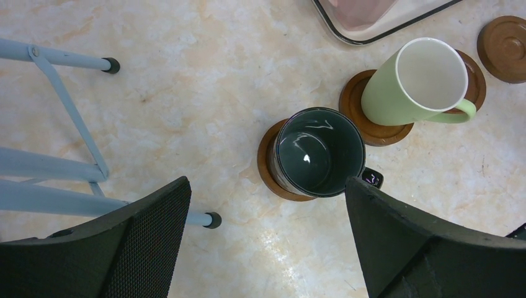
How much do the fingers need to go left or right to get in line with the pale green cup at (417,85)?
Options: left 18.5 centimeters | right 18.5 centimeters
right 18.5 centimeters
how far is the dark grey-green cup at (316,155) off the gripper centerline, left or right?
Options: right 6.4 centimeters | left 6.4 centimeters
right 6.4 centimeters
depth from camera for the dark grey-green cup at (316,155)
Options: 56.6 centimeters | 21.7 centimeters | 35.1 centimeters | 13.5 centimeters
35.1 centimeters
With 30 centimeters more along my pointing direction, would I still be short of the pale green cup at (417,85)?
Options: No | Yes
No
